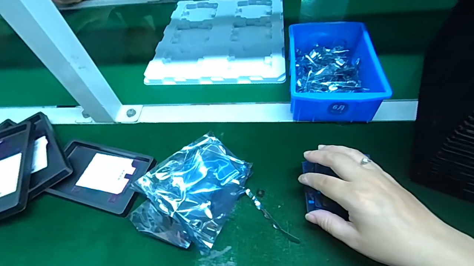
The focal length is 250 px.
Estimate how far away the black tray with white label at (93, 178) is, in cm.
37.1
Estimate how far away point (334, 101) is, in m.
0.390
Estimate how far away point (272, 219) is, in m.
0.307
